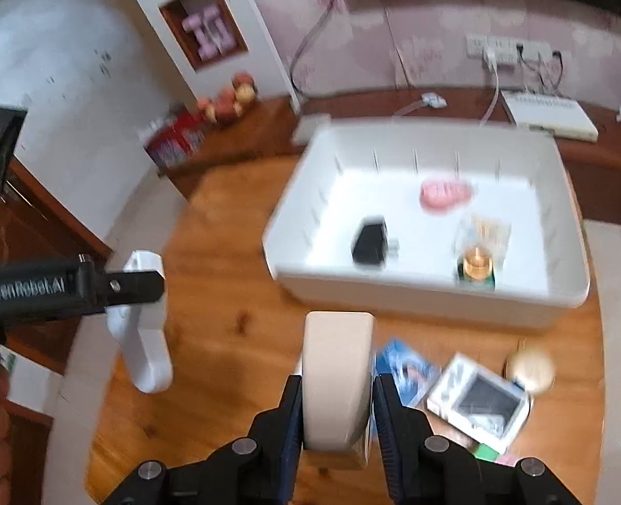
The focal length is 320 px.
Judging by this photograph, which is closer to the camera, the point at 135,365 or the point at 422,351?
the point at 135,365

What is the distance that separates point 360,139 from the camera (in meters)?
0.42

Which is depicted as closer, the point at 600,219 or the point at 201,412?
the point at 201,412

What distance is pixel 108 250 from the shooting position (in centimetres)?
185.3

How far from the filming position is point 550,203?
296mm

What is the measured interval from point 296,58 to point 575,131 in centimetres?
107.7

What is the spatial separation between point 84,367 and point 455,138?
1998 millimetres

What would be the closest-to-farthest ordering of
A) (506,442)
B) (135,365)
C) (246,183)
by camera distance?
(135,365)
(506,442)
(246,183)

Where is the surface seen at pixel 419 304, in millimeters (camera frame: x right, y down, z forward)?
(100, 47, 280)

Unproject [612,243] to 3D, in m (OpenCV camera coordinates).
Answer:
(1.159, -0.098, 0.828)

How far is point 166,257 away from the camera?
20.21 inches

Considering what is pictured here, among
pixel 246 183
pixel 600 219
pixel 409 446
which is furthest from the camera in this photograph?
pixel 600 219

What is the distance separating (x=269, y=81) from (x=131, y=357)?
1.27 m

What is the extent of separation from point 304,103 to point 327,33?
351mm

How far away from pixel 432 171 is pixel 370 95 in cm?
94.1

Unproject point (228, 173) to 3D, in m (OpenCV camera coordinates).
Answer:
(-0.159, -0.156, 0.595)

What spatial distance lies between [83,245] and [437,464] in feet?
7.37

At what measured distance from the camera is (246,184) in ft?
1.80

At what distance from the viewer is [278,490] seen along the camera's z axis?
6.0 centimetres

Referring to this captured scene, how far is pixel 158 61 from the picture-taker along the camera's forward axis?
203.8 centimetres

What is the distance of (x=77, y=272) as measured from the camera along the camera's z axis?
0.10 m

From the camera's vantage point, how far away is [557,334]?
0.24 m
